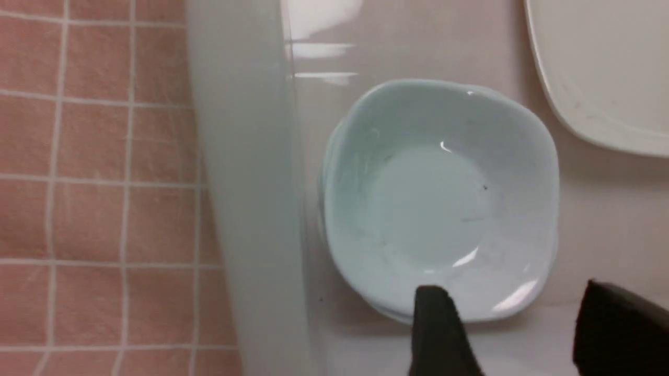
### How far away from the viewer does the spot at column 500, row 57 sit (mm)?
308

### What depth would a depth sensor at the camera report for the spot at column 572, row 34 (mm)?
315

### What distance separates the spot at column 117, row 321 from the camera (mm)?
260

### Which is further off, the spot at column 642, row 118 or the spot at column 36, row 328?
spot at column 642, row 118

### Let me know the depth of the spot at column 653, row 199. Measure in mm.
310

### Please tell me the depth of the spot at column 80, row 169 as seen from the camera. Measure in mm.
273

